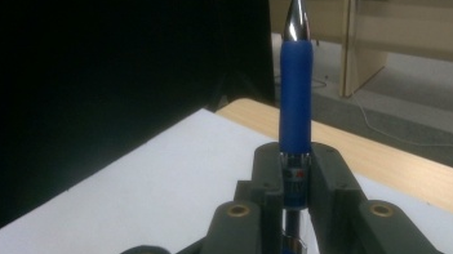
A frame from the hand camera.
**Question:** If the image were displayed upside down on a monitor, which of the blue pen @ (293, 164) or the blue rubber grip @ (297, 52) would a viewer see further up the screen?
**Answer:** the blue pen

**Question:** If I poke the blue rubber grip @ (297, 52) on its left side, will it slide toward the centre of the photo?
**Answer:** no

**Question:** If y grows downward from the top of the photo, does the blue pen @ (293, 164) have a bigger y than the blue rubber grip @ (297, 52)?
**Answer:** yes

